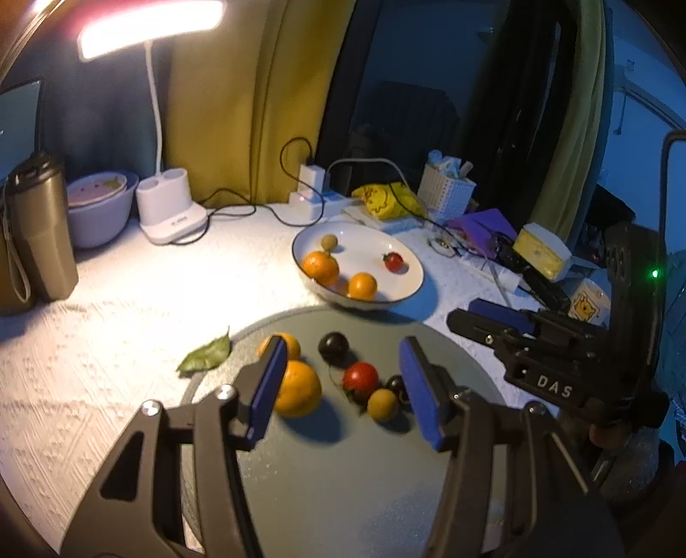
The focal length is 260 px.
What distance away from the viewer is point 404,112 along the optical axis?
1.892 feet

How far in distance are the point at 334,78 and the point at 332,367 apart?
0.51 m

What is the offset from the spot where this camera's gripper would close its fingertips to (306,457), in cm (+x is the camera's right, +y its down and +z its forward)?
(-2.5, 9.8, 2.9)

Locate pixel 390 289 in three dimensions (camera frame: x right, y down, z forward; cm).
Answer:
(6.5, 1.6, 33.9)

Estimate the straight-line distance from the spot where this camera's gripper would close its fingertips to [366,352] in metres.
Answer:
0.13

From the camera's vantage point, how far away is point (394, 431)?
189mm

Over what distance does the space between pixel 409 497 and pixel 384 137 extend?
27.53 inches

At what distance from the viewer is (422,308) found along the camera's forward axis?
0.33 metres

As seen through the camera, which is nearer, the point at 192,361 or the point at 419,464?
the point at 419,464

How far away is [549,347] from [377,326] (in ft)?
0.63

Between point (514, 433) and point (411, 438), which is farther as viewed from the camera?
point (411, 438)

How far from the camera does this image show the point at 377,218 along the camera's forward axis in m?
0.46

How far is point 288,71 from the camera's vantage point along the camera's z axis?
31.0cm

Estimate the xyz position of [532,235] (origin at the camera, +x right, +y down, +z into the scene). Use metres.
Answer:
(0.383, -0.082, 0.418)

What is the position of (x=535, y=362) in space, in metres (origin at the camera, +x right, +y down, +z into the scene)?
(0.097, 0.043, 0.100)

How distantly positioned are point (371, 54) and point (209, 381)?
2.057 ft

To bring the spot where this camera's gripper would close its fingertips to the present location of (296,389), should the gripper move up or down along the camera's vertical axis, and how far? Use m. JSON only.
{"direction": "down", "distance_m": 0.041}

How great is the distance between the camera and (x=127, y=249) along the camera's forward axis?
28.1 centimetres

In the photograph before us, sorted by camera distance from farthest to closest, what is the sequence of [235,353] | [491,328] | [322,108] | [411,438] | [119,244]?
1. [322,108]
2. [119,244]
3. [235,353]
4. [411,438]
5. [491,328]

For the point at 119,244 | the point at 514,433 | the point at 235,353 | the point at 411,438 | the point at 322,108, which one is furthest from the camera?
the point at 322,108

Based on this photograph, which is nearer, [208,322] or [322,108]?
[208,322]

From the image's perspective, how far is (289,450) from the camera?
16.1 cm

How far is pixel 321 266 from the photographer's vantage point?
0.29 meters

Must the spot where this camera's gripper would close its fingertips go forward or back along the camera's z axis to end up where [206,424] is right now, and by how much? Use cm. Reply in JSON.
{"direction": "back", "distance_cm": 7.2}

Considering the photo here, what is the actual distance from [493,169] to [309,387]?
1129 millimetres

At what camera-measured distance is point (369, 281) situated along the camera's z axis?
0.29 m

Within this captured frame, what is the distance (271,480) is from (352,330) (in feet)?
0.56
